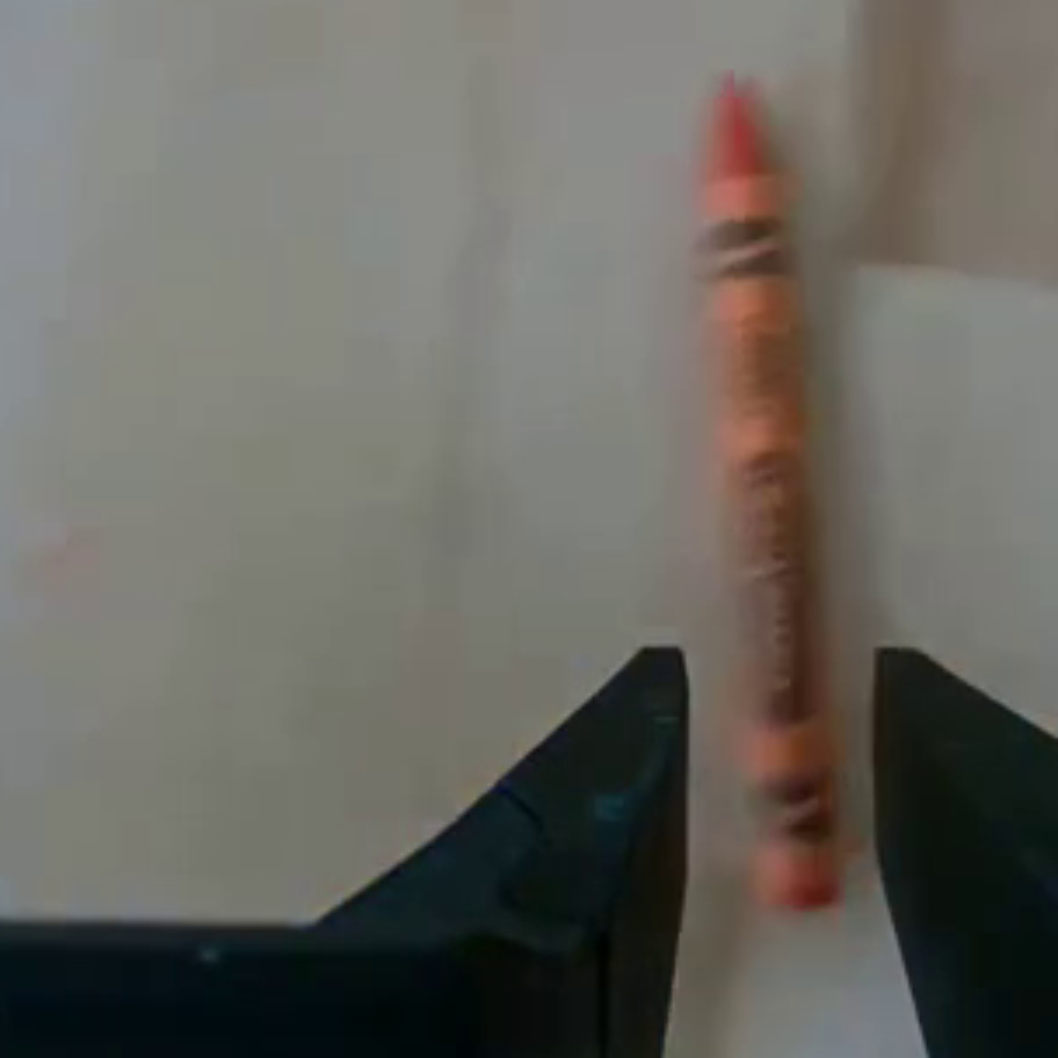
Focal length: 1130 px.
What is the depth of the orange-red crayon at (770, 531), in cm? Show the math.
Actual span ≈ 9.3 cm
Edge pixels: (737, 77), (799, 910)
Apparent span = √((799 - 737)² + (910 - 77)²) = 835 px
Depth = focal length × actual span / apparent span = 1130 × 9.3 / 835 = 12.6 cm
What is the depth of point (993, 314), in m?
0.135
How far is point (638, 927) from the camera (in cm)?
7.0
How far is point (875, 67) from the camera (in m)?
0.135
